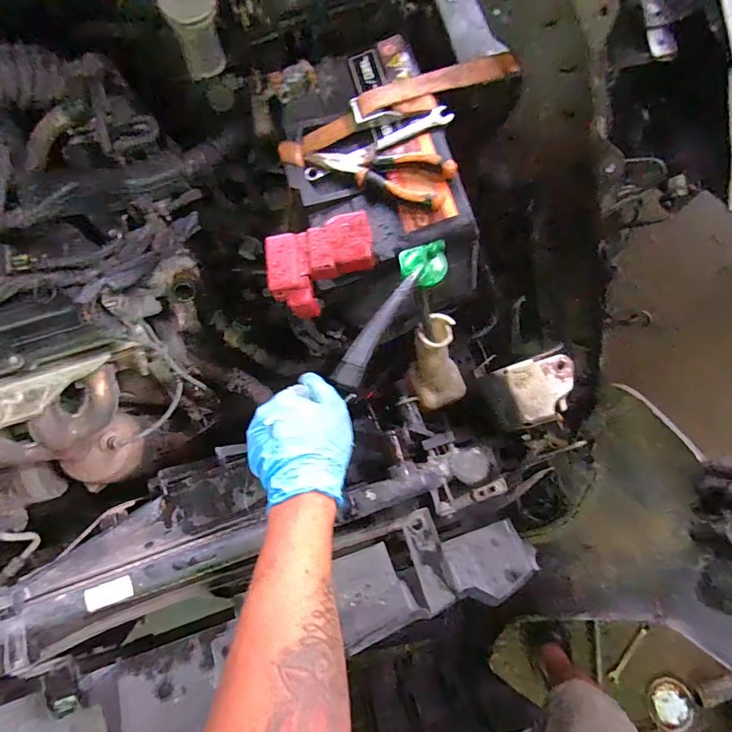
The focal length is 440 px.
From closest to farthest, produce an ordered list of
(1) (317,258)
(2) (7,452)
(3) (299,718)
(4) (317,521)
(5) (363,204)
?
(3) (299,718)
(4) (317,521)
(1) (317,258)
(5) (363,204)
(2) (7,452)

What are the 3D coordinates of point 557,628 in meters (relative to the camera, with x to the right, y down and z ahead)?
(0.421, 0.578, 0.972)

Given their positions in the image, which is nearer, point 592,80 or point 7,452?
point 592,80

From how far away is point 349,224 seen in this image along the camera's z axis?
401 millimetres

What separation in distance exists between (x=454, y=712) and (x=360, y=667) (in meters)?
0.205

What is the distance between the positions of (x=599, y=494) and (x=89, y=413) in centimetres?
96.9

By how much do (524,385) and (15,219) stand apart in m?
0.515

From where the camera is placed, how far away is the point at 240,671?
9.91 inches

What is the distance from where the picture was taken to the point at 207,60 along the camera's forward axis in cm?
48.4

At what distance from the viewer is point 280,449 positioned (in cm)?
37.0

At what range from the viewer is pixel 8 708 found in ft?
1.430

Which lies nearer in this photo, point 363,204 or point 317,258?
point 317,258

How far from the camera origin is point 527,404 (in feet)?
1.417

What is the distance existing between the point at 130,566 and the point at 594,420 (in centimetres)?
70.5

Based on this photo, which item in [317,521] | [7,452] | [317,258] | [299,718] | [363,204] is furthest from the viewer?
[7,452]

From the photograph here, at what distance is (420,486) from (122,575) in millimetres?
315

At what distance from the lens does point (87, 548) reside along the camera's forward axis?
500 mm

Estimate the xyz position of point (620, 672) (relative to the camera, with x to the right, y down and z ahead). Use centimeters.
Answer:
(57.9, 69.7, 100.4)

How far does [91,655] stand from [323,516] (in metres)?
0.586

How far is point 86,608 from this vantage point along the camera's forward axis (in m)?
0.434

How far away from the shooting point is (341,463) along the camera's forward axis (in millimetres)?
371

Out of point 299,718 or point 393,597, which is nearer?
point 299,718

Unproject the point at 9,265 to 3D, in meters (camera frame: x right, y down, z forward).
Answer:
(-0.358, -0.101, 0.444)
